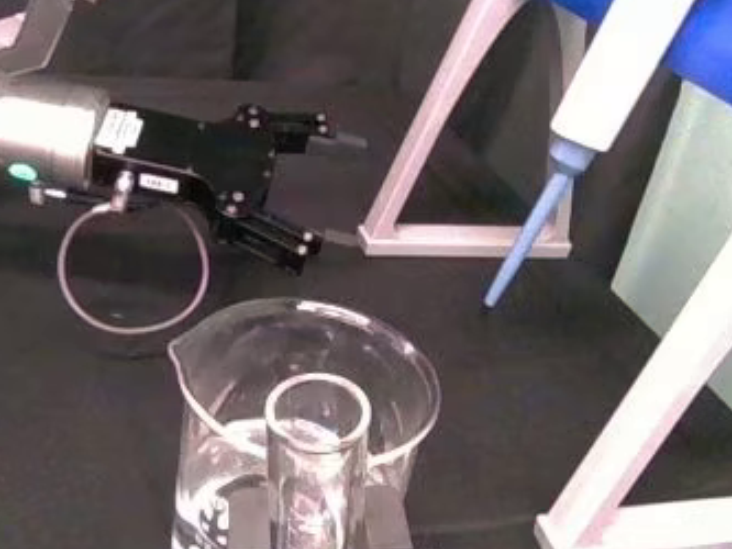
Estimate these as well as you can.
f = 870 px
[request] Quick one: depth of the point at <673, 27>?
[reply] About 0.403 meters.
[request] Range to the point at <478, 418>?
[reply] That's 0.508 meters.
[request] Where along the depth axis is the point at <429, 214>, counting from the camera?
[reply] Depth: 0.719 meters.
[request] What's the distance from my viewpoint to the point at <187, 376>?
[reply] It's roughly 0.307 meters from the lens.
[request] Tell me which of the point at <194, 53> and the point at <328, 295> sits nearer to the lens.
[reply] The point at <328, 295> is closest.
